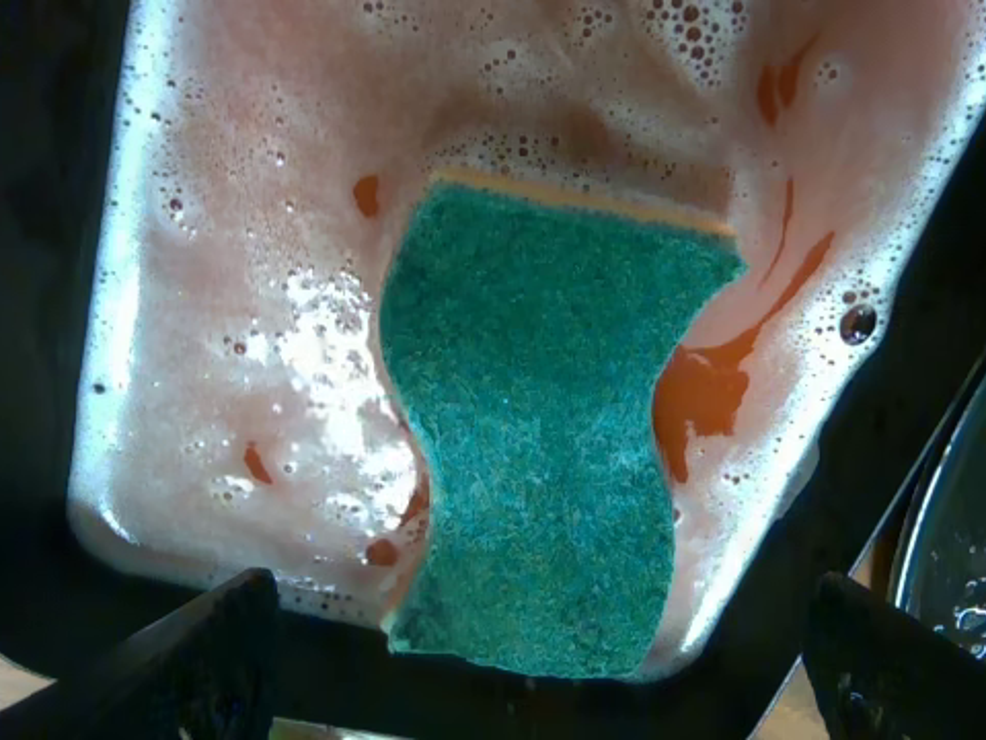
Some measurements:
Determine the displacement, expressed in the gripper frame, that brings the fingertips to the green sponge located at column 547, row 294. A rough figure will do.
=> 0 centimeters to the right, 3 centimeters up and 6 centimeters forward to reach the green sponge located at column 547, row 294.
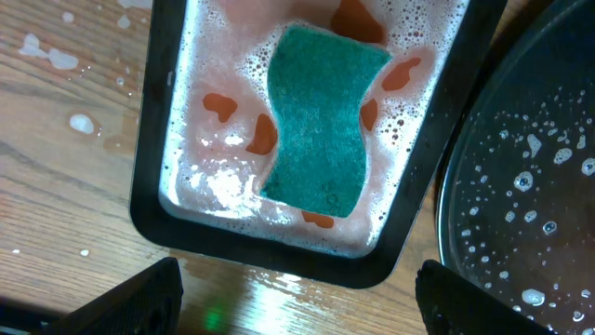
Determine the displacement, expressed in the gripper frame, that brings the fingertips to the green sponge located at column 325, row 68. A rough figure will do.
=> 2 centimeters to the right, 5 centimeters up and 12 centimeters forward to reach the green sponge located at column 325, row 68.
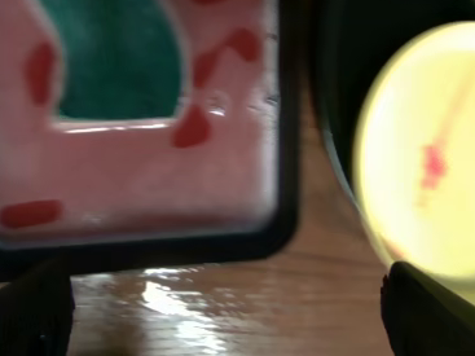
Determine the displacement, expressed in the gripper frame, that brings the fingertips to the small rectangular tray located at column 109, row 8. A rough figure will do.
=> 7 centimeters to the left, 3 centimeters up and 17 centimeters forward to reach the small rectangular tray located at column 109, row 8.
